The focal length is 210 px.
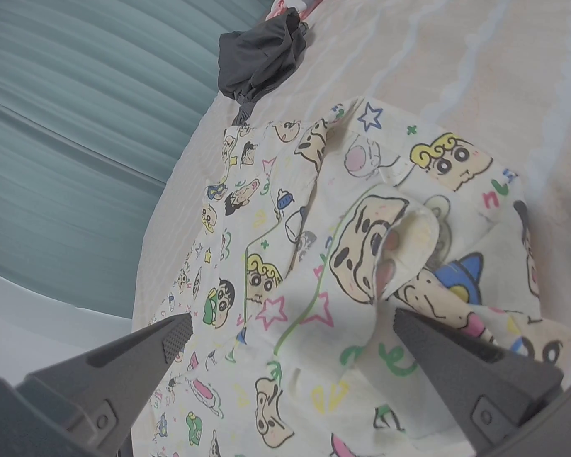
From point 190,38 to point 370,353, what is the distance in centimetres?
168.7

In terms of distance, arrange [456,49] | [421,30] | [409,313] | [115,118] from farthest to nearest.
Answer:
[115,118] > [421,30] > [456,49] > [409,313]

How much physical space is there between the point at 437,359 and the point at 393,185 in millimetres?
102

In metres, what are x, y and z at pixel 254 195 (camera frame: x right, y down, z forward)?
(-0.038, -0.040, 0.265)

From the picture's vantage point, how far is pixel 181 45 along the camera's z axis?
997 millimetres

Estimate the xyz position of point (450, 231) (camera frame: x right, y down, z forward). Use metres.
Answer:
(0.088, 0.003, 0.097)

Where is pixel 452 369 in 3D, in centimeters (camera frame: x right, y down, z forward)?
(5.4, 4.8, 5.3)

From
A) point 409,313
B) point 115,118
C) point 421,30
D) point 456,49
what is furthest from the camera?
point 115,118

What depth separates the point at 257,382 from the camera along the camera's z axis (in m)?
0.145

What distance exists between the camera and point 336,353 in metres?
0.098

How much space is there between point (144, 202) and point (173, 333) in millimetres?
1744

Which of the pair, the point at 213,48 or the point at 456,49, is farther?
the point at 213,48

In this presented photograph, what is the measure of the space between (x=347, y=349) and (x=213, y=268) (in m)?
0.239

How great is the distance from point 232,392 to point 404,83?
12.17 inches

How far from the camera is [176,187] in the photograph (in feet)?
2.789

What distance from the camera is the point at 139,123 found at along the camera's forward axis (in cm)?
115.8

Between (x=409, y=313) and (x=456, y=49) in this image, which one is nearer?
(x=409, y=313)

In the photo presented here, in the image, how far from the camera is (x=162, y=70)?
103.9 cm

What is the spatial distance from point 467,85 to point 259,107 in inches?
14.31

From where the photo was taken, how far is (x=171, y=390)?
0.252 metres

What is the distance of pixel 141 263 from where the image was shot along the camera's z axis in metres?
1.024

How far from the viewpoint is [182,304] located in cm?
35.8
